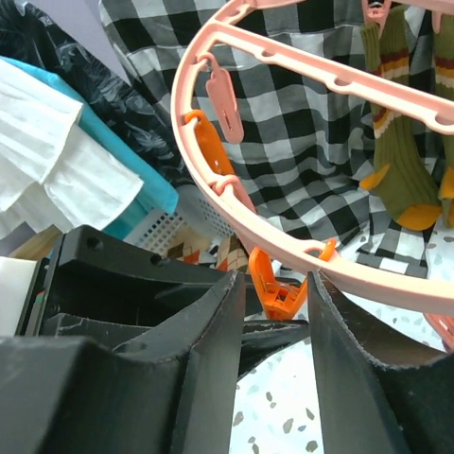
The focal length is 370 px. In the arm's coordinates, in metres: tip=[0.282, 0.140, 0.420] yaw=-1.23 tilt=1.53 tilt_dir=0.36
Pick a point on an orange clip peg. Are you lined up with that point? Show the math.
Orange clip peg: pixel (282, 300)
Where the gripper would land if lowered vertically: (304, 327)
Error right in the image ≈ -0.011 m
Error up in the image ≈ 0.014 m
Image right, in the arm's axes = (cos(yaw), sin(yaw)) = (cos(-1.23), sin(-1.23)) = (0.334, -0.942)
Image up, in the arm's axes = (-sin(yaw), cos(yaw)) = (0.942, 0.334)
Move = error right * image right + error up * image up = -0.011 * (0.334, -0.942) + 0.014 * (0.942, 0.334) = (0.010, 0.015) m
Goal = tip + move = (0.282, 0.140) + (0.010, 0.015) = (0.292, 0.155) m
Distance to move = sqrt(0.010^2 + 0.015^2) = 0.018 m
Lined up (within 0.02 m)? 0.018 < 0.02, so yes
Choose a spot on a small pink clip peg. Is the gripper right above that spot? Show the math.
Small pink clip peg: pixel (218, 87)
Where the gripper would land if lowered vertically: (304, 327)
Error right in the image ≈ -0.043 m
Error up in the image ≈ 0.162 m
Image right, in the arm's axes = (cos(yaw), sin(yaw)) = (cos(-1.23), sin(-1.23)) = (0.334, -0.942)
Image up, in the arm's axes = (-sin(yaw), cos(yaw)) = (0.942, 0.334)
Move = error right * image right + error up * image up = -0.043 * (0.334, -0.942) + 0.162 * (0.942, 0.334) = (0.138, 0.095) m
Goal = tip + move = (0.282, 0.140) + (0.138, 0.095) = (0.420, 0.235) m
Distance to move = sqrt(0.138^2 + 0.095^2) = 0.168 m
Lined up (within 0.02 m)? 0.168 >= 0.02, so no
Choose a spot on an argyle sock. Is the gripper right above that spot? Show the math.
Argyle sock: pixel (401, 182)
Where the gripper would land if lowered vertically: (304, 327)
Error right in the image ≈ 0.093 m
Error up in the image ≈ 0.271 m
Image right, in the arm's axes = (cos(yaw), sin(yaw)) = (cos(-1.23), sin(-1.23)) = (0.334, -0.942)
Image up, in the arm's axes = (-sin(yaw), cos(yaw)) = (0.942, 0.334)
Move = error right * image right + error up * image up = 0.093 * (0.334, -0.942) + 0.271 * (0.942, 0.334) = (0.286, 0.003) m
Goal = tip + move = (0.282, 0.140) + (0.286, 0.003) = (0.568, 0.143) m
Distance to move = sqrt(0.286^2 + 0.003^2) = 0.286 m
Lined up (within 0.02 m)? 0.286 >= 0.02, so no
